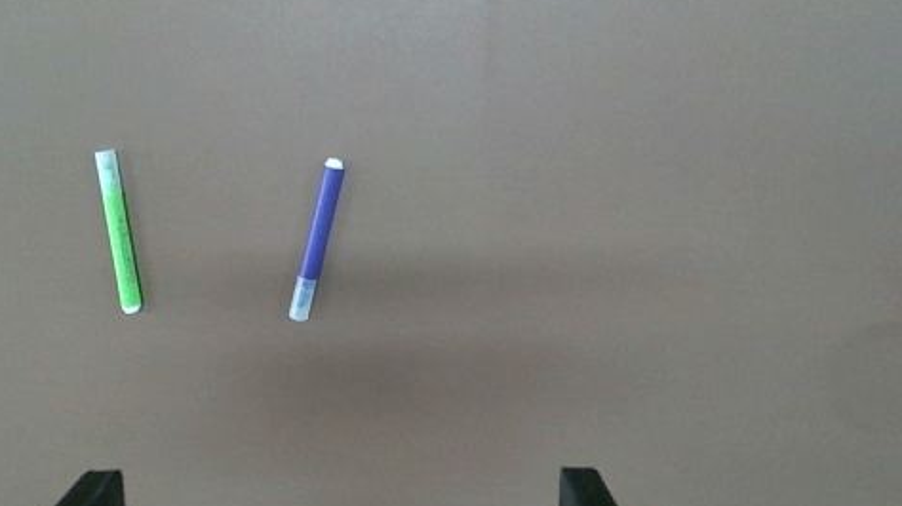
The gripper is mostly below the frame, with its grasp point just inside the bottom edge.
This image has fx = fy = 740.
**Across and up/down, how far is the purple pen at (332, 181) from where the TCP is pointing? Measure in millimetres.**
left: 35, up: 47

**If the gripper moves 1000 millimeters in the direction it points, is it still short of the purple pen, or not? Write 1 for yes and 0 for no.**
0

